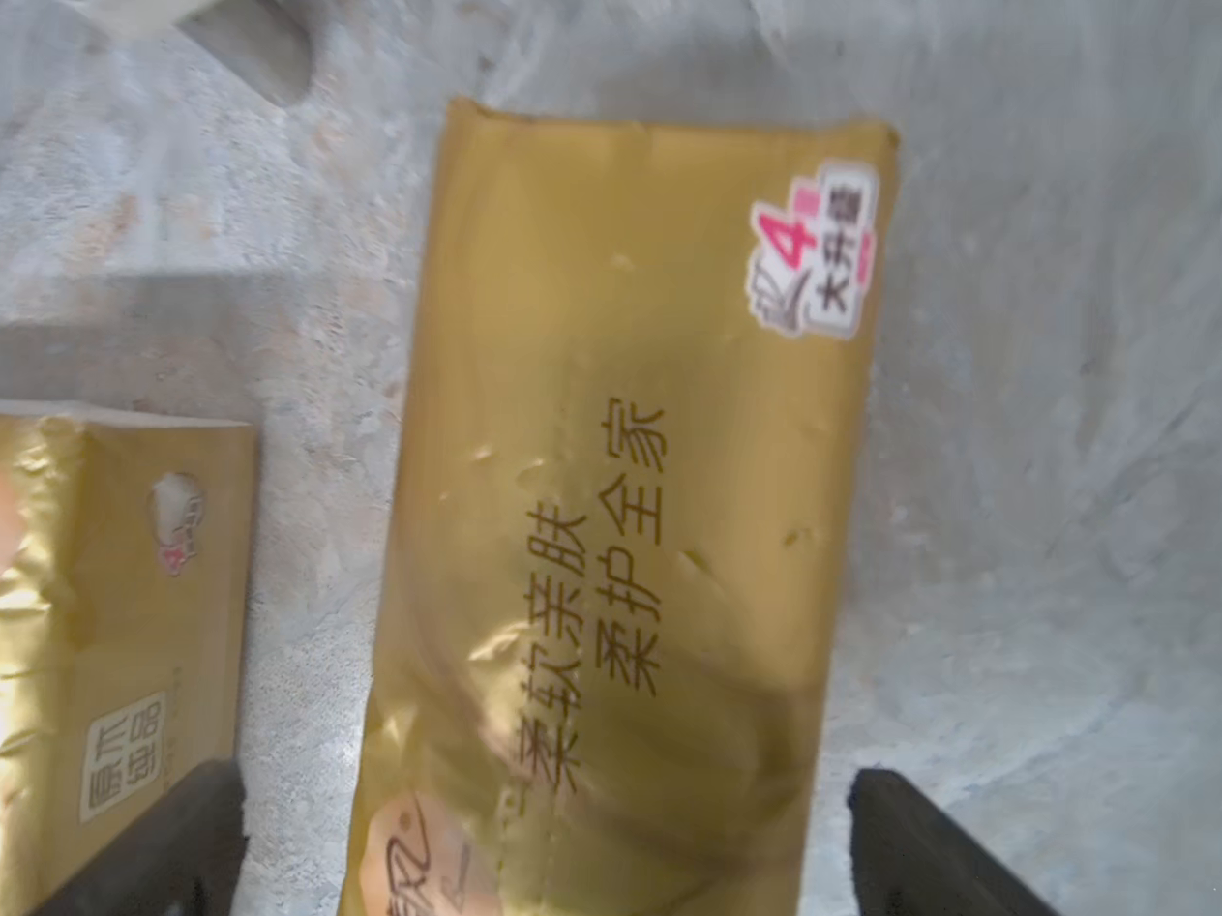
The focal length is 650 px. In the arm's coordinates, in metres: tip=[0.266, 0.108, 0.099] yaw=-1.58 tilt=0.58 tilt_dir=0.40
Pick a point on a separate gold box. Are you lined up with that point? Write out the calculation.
Separate gold box: at (625, 463)
Going straight down, the gripper lands at: (564, 759)
Gap right in the image ≈ 0.011 m
Gap up in the image ≈ 0.044 m
Image right, in the arm's axes = (cos(yaw), sin(yaw)) = (cos(-1.58), sin(-1.58)) = (-0.009, -1.000)
Image up, in the arm's axes = (-sin(yaw), cos(yaw)) = (1.000, -0.009)
Move = gap right × image right + gap up × image up = 0.011 × (-0.009, -1.000) + 0.044 × (1.000, -0.009) = (0.044, -0.011) m
New position = tip + move = (0.266, 0.108) + (0.044, -0.011) = (0.310, 0.097) m
Distance to move = √(0.044² + (-0.011)²) = 0.045 m
Lined up (within 0.02 m)? 0.045 ≥ 0.02, so no
